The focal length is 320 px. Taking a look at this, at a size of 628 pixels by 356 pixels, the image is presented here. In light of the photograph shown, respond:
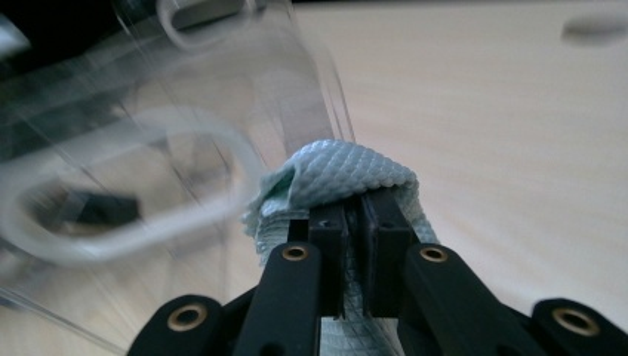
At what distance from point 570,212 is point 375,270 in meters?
0.167

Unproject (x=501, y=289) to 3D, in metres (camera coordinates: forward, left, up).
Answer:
(0.161, -0.095, -0.056)

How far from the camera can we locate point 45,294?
250 mm

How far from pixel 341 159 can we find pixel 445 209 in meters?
0.136

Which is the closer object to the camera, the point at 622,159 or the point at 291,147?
the point at 622,159

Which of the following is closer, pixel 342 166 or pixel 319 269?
pixel 319 269

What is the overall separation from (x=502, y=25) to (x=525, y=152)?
8.41 inches

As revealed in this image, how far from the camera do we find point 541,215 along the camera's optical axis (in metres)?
0.184

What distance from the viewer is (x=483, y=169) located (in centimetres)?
21.9

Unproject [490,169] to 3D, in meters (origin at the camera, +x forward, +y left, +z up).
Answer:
(0.217, -0.121, 0.006)

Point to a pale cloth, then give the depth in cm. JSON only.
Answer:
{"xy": [336, 174], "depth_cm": 9.2}

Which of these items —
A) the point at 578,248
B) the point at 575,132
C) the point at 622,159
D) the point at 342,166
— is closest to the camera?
the point at 342,166

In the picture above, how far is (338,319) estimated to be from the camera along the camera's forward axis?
0.289 feet

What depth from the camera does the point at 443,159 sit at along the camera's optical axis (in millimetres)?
236

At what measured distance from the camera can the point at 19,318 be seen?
0.786 feet

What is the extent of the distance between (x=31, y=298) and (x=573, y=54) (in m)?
0.498

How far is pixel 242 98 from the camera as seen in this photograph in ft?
1.327

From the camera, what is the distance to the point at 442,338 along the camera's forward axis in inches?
2.06
